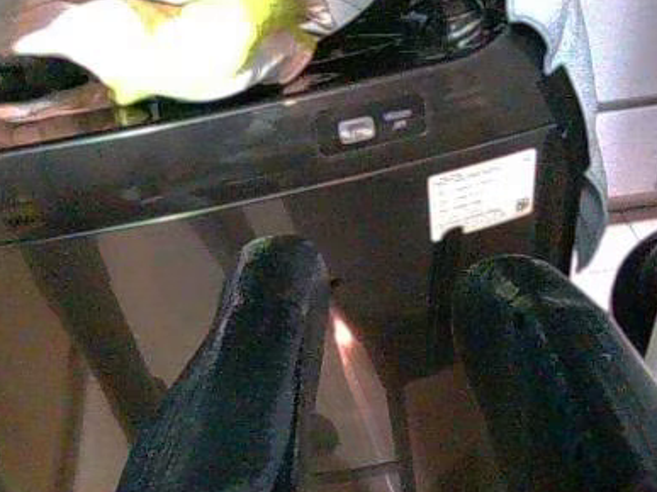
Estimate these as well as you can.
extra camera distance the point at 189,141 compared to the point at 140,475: 0.261 metres
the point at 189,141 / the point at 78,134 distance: 0.051 metres
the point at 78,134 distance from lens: 0.322 metres
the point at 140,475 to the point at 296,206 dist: 0.288 metres
